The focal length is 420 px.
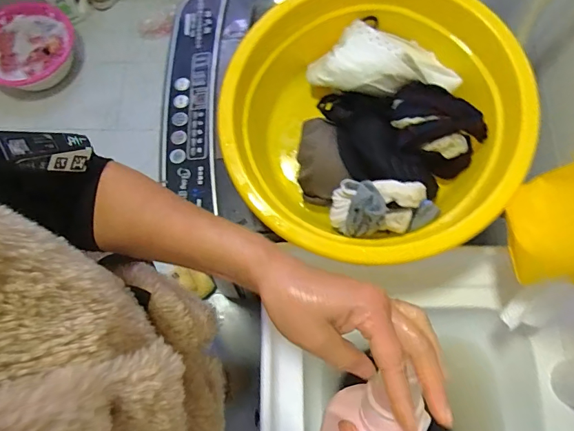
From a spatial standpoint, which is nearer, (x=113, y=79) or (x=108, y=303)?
(x=108, y=303)

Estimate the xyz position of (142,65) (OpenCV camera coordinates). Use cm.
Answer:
(-57.6, -59.8, 164.7)

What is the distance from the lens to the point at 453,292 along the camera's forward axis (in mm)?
607

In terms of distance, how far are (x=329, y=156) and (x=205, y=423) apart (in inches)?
13.62

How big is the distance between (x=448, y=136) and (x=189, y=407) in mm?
427

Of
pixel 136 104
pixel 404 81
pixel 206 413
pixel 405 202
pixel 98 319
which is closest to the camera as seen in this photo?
pixel 98 319

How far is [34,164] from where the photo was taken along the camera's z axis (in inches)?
11.70

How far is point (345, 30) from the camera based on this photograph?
0.574 metres

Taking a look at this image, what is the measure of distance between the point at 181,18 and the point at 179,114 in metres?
0.193

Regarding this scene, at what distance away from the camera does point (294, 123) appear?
2.109ft

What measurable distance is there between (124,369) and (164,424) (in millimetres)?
50

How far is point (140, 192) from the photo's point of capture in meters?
0.353

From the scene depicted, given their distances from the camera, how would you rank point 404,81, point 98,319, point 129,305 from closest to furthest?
point 98,319 → point 129,305 → point 404,81

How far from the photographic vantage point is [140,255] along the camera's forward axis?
1.207 feet

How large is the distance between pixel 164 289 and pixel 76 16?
161.2cm

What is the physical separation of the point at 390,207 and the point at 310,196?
120 millimetres

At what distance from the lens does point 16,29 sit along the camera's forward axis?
5.109 ft

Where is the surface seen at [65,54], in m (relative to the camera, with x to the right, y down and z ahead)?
(-0.799, -0.581, 1.472)

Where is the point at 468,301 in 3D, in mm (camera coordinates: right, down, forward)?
(253, 120, 608)

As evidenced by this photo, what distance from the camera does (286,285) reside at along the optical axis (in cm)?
31.0

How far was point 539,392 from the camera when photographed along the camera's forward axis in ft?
1.947

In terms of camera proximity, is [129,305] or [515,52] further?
[515,52]

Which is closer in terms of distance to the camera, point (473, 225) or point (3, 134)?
point (3, 134)
